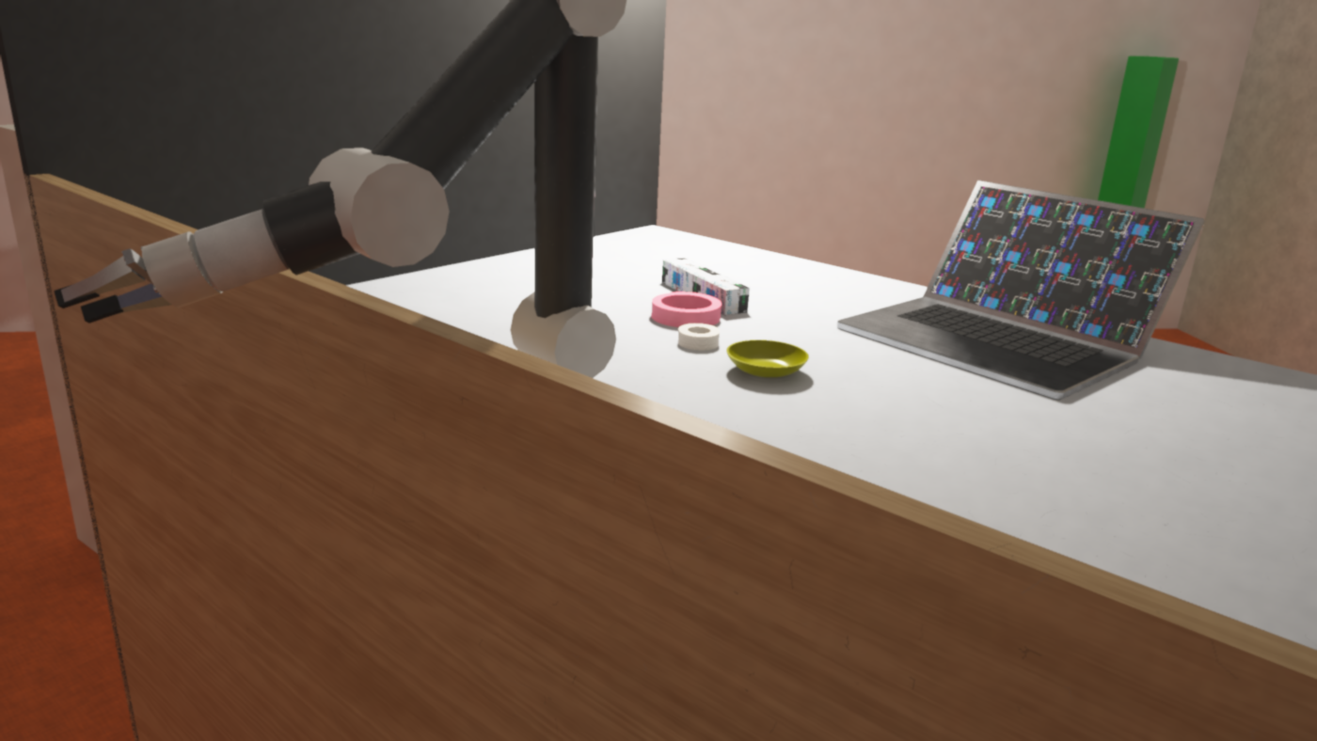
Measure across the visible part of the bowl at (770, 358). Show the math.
Physical size: about 10.0 cm
Endpoints: (730, 358), (808, 358)
Size in pixels = 808 - 730 = 78 px
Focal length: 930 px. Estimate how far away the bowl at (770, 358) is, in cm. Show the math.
Depth = focal length * physical size / size in pixels = 930 * 10.0 / 78 = 119.2 cm
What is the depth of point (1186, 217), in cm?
129.5
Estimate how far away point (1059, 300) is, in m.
1.366
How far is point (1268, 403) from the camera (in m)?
1.155
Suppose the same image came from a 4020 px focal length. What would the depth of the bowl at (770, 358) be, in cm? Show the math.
Depth = focal length * physical size / size in pixels = 4020 * 10.0 / 78 = 515.4 cm
